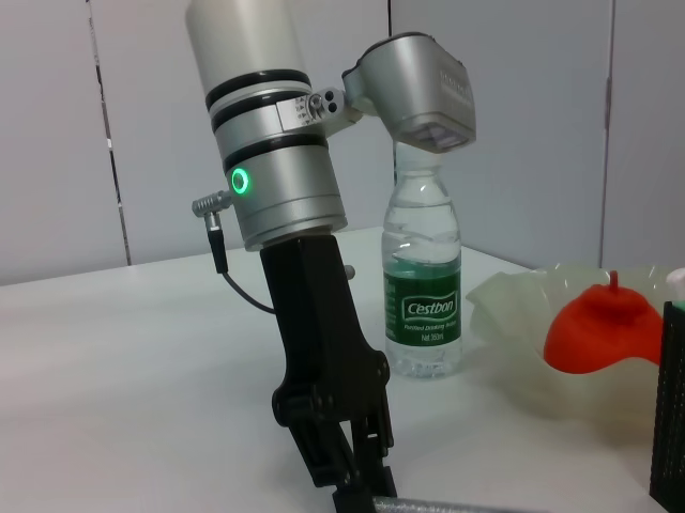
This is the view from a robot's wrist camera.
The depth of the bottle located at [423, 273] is 18.2 inches.
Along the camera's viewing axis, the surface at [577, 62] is 25.2 inches out.
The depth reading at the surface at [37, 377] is 21.0 inches.
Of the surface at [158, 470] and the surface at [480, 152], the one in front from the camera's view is the surface at [158, 470].
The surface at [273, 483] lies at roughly 14.8 inches from the camera.
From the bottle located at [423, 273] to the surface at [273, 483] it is 6.9 inches.
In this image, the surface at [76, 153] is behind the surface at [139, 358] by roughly 10.0 inches.
